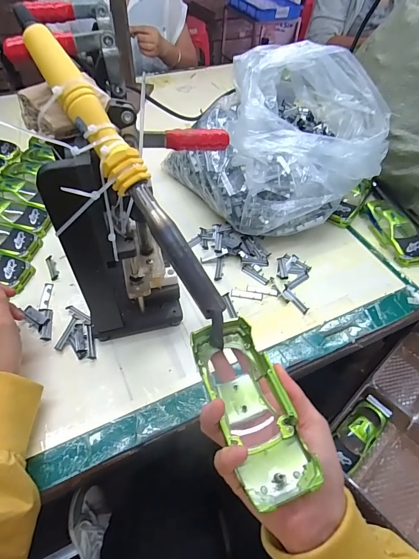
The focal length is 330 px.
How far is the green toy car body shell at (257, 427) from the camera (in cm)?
25.0
